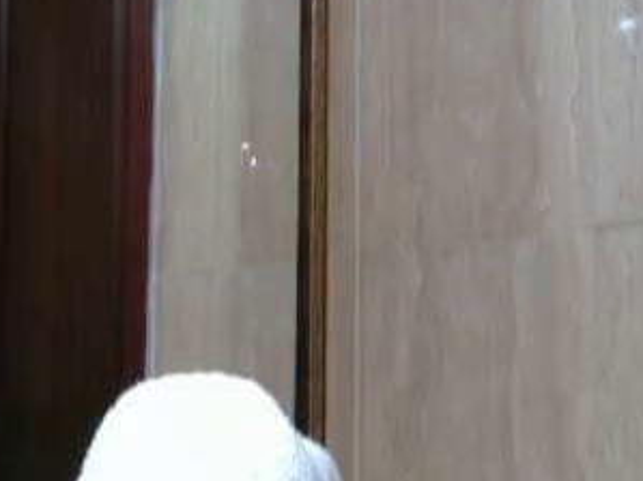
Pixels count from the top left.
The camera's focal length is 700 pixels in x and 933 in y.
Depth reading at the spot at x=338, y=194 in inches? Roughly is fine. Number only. 34
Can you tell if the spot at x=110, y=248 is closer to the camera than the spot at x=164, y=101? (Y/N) N
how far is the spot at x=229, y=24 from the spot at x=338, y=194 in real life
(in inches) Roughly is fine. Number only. 11
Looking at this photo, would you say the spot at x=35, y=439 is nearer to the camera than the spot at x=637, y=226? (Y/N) N
